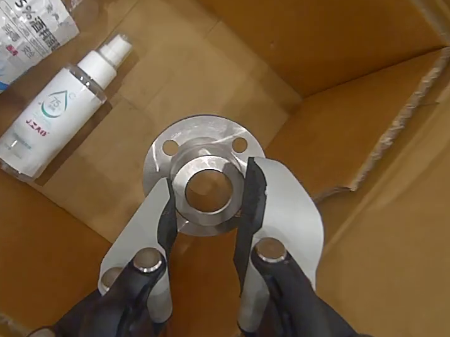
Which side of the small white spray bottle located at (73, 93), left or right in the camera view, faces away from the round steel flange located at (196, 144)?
Left
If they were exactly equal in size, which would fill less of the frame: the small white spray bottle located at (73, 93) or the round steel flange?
The small white spray bottle
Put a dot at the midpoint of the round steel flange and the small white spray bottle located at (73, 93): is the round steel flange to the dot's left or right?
Right
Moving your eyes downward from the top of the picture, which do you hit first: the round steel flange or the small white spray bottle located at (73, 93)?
The small white spray bottle
